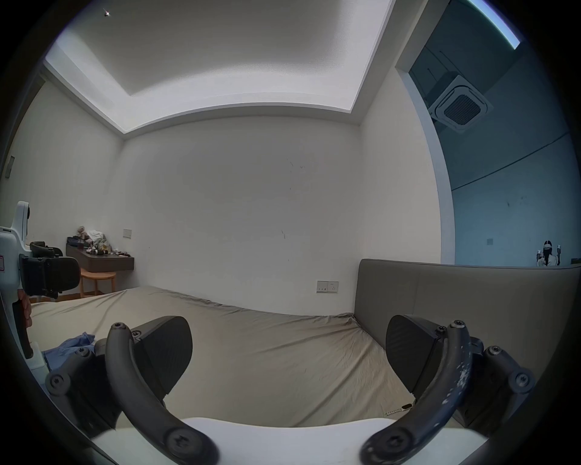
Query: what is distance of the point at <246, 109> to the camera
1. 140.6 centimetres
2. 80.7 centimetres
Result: 1
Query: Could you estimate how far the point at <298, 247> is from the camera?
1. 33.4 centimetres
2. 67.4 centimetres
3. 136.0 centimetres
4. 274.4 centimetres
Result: 3
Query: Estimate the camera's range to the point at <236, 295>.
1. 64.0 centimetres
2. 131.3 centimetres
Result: 2
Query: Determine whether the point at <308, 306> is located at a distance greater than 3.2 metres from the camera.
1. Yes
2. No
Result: 2
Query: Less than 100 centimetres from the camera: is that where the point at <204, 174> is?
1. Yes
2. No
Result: 2
